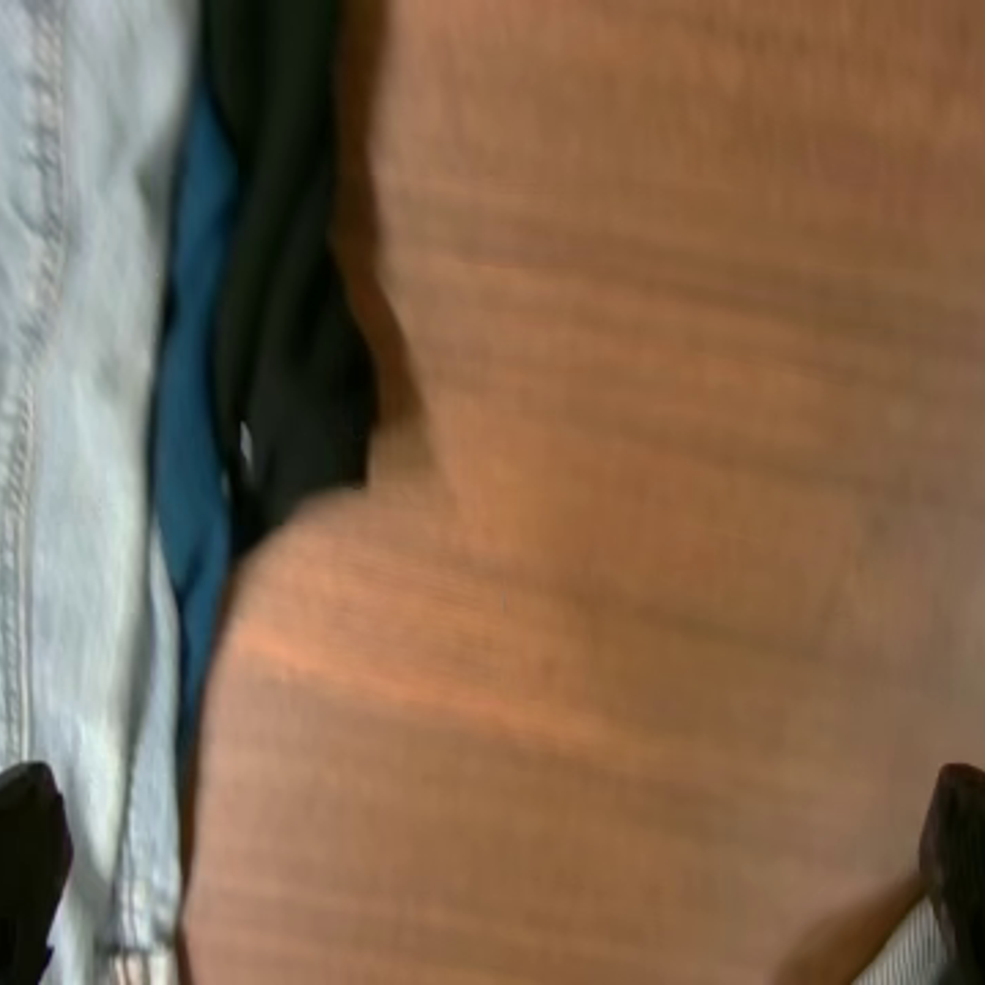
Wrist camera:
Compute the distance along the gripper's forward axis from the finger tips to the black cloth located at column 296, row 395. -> About 13.3 cm along the axis.
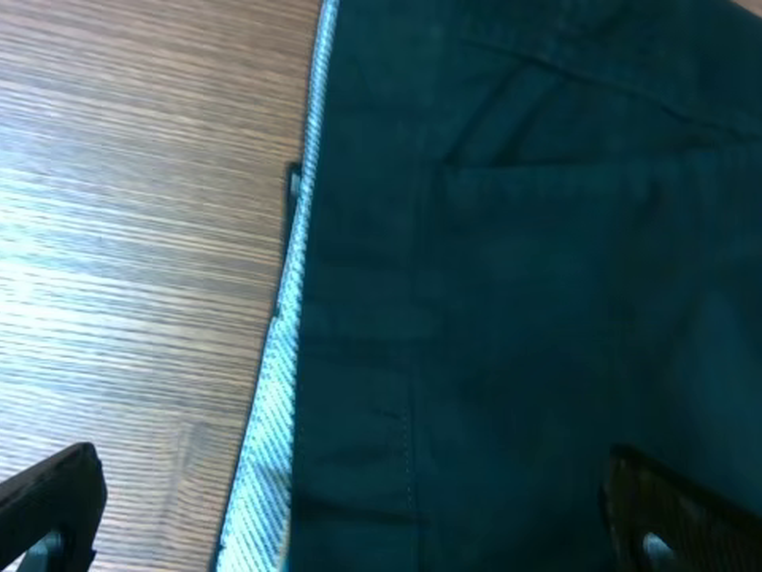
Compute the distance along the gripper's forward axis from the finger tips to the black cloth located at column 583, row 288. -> About 12.2 cm along the axis.
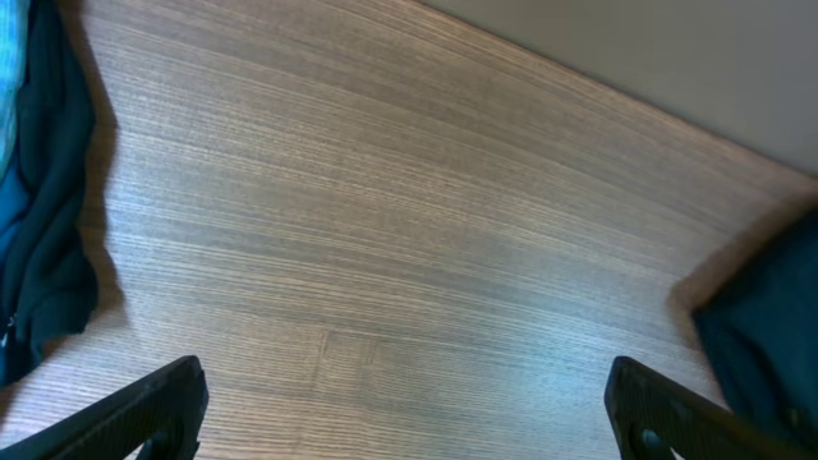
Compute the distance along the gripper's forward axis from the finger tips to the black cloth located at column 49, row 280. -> About 12.6 cm along the axis.
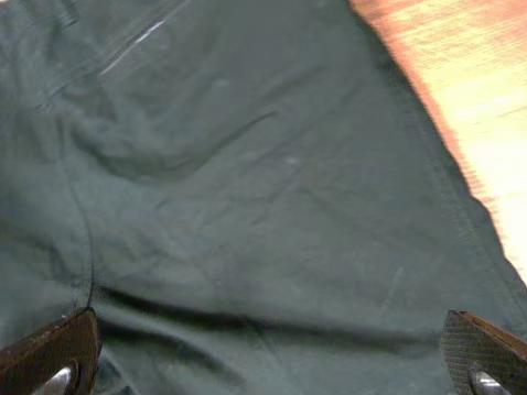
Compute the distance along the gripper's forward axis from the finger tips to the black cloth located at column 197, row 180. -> About 20.2 cm along the axis.
